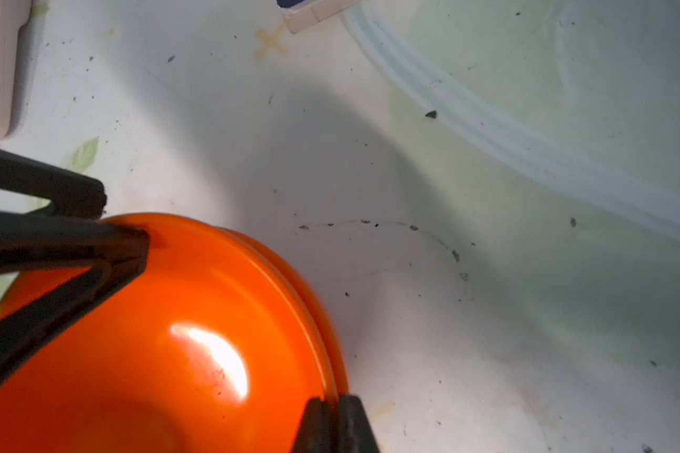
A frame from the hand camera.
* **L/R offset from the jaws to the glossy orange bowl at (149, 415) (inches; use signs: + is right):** -3
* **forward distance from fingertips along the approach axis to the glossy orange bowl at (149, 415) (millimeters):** 23
